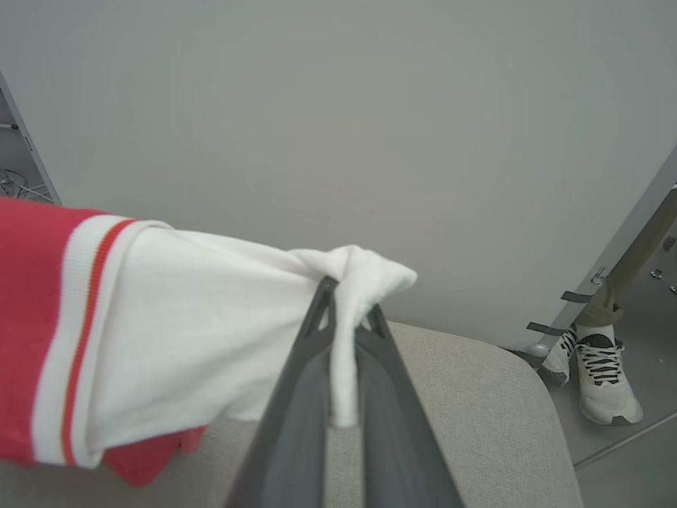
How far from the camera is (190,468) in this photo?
34.2 cm

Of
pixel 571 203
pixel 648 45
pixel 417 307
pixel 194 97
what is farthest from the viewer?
pixel 417 307

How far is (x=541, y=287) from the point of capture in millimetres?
620

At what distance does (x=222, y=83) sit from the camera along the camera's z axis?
1.823 feet

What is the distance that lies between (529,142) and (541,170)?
47mm

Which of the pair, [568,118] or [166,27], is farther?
[166,27]

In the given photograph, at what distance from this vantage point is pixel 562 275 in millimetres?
593

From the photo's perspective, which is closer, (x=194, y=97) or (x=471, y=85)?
(x=471, y=85)

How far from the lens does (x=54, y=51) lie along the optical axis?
60.3 cm

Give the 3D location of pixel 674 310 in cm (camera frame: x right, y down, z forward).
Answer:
(127.1, 21.5, 127.6)

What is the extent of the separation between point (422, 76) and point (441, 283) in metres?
0.375

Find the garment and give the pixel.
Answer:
(178, 332)

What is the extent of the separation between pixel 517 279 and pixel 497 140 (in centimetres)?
26.3

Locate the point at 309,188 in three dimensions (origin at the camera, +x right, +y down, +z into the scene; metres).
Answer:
(-0.052, -0.120, 0.633)

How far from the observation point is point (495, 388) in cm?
47.5

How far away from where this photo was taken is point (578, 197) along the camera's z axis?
50.8cm

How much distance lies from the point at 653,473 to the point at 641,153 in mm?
848

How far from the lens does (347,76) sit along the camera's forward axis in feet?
1.635
